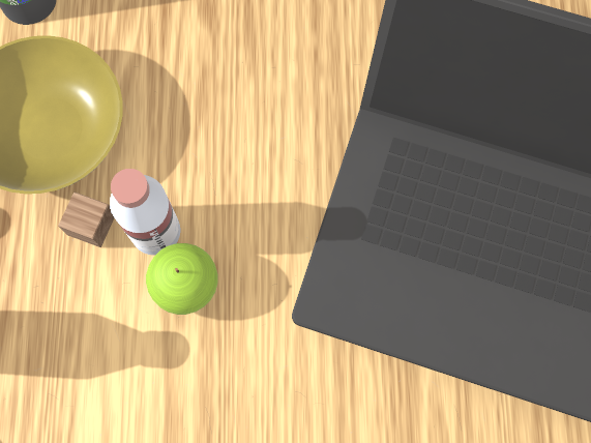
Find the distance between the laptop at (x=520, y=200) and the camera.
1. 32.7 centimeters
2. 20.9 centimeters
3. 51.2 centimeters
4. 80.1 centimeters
4.
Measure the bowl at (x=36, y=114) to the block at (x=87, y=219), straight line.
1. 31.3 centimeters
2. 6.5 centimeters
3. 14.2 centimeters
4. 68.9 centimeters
3.
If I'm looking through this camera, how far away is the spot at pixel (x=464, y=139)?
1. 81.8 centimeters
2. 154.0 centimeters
1.
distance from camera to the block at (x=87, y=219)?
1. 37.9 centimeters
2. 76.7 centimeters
2.
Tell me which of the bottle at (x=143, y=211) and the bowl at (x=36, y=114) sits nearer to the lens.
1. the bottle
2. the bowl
1.
